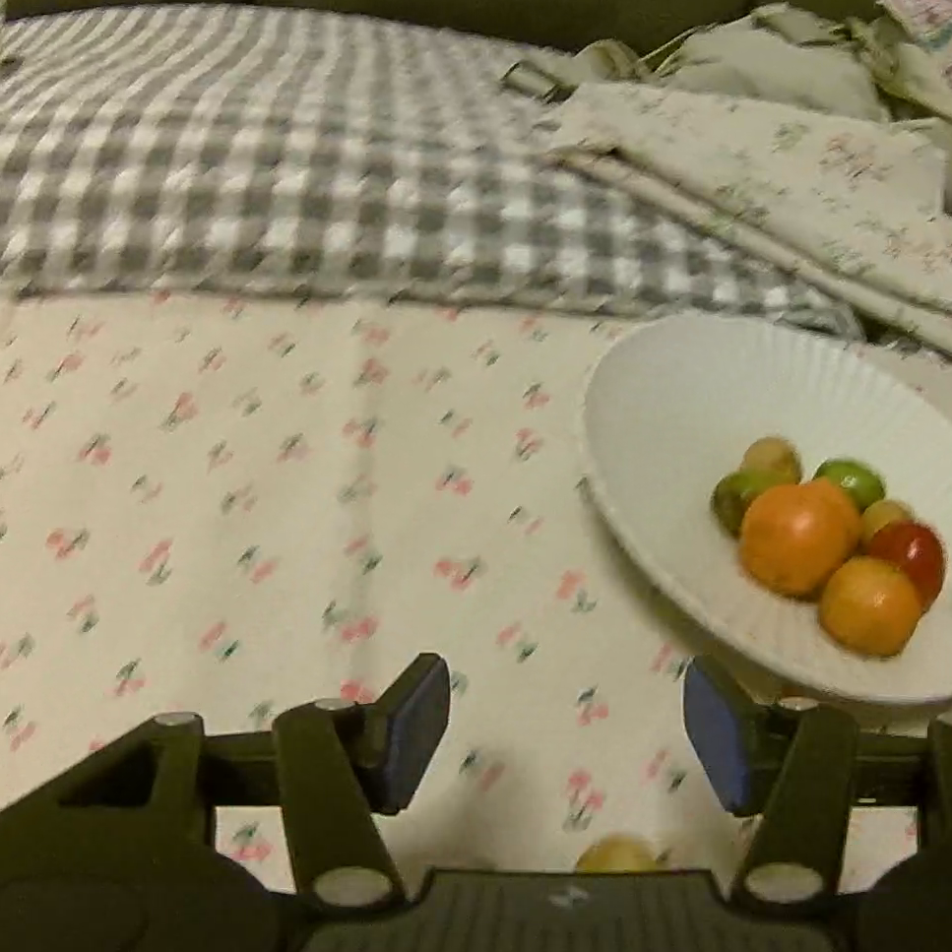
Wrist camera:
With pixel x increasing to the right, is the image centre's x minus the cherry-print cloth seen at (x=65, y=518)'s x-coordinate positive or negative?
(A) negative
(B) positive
B

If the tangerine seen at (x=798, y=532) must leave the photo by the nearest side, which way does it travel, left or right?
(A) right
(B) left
A

